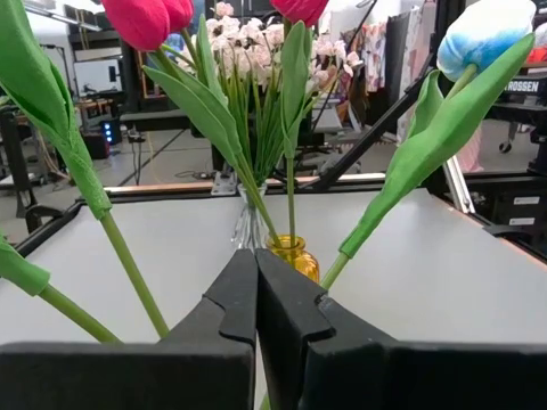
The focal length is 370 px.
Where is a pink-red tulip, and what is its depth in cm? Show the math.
Position in the image: (146, 39)
Edge pixels: (113, 25), (170, 25)
Size in the image = 170 - 113 = 57 px
Physical size ≈ 3.4 cm
Distance from the camera = focal length · physical size / size in the image = 370 · 3.4 / 57 = 22.1 cm
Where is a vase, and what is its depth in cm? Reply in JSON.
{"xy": [305, 262], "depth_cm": 34.0}
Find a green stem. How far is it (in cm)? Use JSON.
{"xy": [60, 302], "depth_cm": 11.9}
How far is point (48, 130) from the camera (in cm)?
11.7
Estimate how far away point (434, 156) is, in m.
0.156
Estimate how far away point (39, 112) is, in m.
0.115
